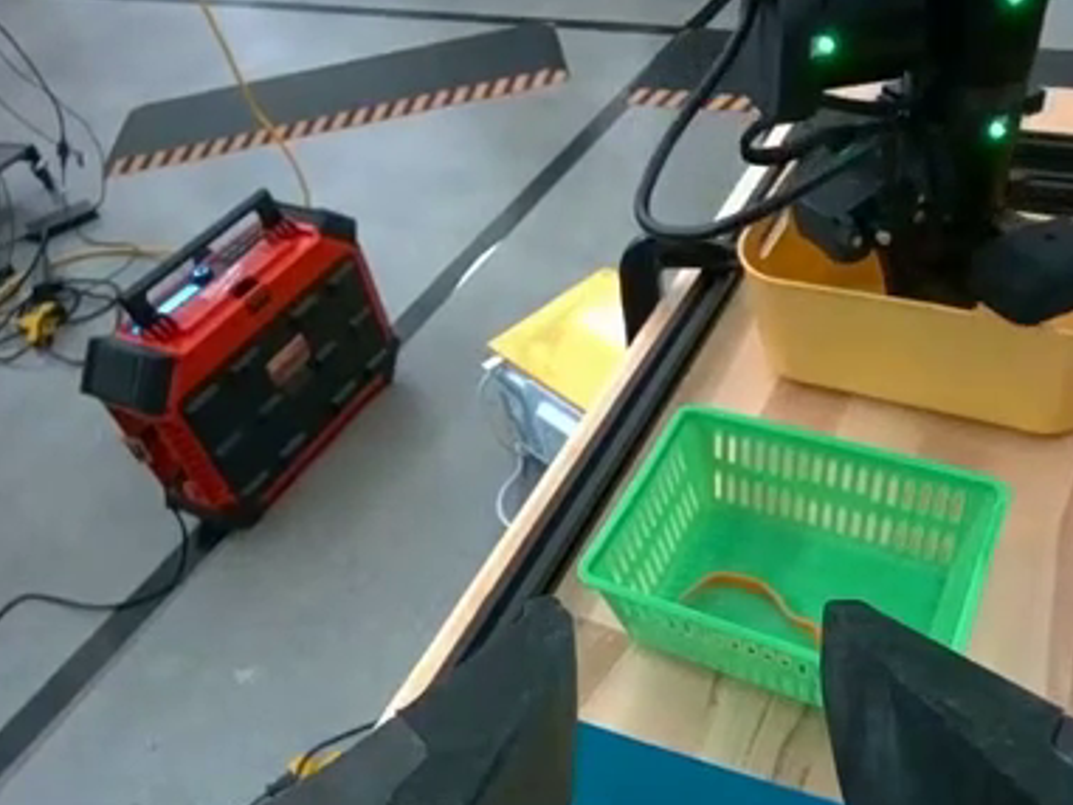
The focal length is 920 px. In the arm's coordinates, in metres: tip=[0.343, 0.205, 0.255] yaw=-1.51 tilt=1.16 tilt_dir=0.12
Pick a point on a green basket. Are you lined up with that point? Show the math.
Green basket: at (789, 508)
Spot straight below the gripper: below the picture
Error right in the picture ≈ 0.038 m
Error up in the picture ≈ 0.240 m
Picture right, in the arm's axes = (cos(yaw), sin(yaw)) = (cos(-1.51), sin(-1.51)) = (0.061, -0.998)
Picture up, in the arm's axes = (-sin(yaw), cos(yaw)) = (0.998, 0.061)
Move = error right * picture right + error up * picture up = 0.038 * (0.061, -0.998) + 0.240 * (0.998, 0.061) = (0.242, -0.023) m
Target = tip + move = (0.343, 0.205) + (0.242, -0.023) = (0.585, 0.182) m
Distance to move = sqrt(0.242^2 + (-0.023)^2) = 0.243 m
Lined up (within 0.02 m)? 0.243 >= 0.02, so no
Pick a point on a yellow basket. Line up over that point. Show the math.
Yellow basket: at (927, 356)
Spot straight below the gripper: below the picture
Error right in the picture ≈ 0.116 m
Error up in the picture ≈ 0.303 m
Picture right, in the arm's axes = (cos(yaw), sin(yaw)) = (cos(-1.51), sin(-1.51)) = (0.061, -0.998)
Picture up, in the arm's axes = (-sin(yaw), cos(yaw)) = (0.998, 0.061)
Move = error right * picture right + error up * picture up = 0.116 * (0.061, -0.998) + 0.303 * (0.998, 0.061) = (0.309, -0.097) m
Target = tip + move = (0.343, 0.205) + (0.309, -0.097) = (0.652, 0.108) m
Distance to move = sqrt(0.309^2 + (-0.097)^2) = 0.324 m
Lined up before moving (within 0.02 m)? 0.324 >= 0.02, so no
